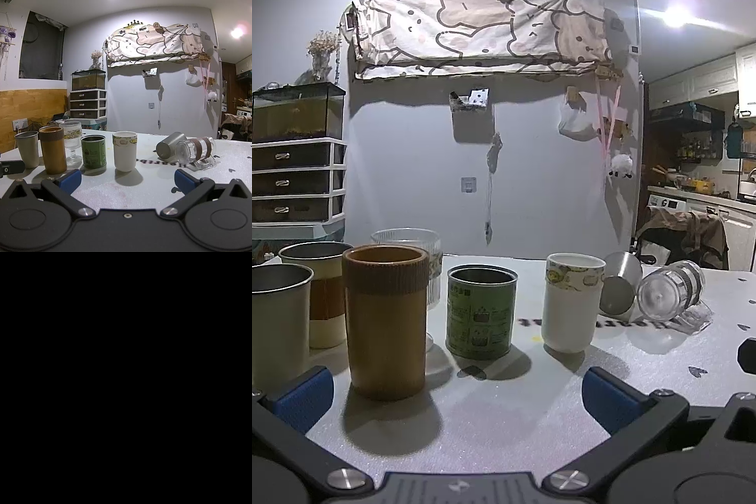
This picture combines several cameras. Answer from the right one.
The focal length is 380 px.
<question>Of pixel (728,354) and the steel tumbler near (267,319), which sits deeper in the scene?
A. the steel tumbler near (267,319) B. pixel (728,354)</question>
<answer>B</answer>
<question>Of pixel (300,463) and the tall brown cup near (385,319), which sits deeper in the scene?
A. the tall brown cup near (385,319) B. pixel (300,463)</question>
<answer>A</answer>
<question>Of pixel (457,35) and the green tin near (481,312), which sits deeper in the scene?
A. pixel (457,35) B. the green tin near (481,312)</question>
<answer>A</answer>
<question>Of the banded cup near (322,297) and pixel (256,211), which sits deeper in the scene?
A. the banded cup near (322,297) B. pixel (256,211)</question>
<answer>B</answer>
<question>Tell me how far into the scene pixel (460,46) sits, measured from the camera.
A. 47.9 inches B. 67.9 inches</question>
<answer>A</answer>
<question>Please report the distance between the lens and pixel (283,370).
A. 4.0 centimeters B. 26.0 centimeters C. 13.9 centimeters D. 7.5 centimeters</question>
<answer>B</answer>
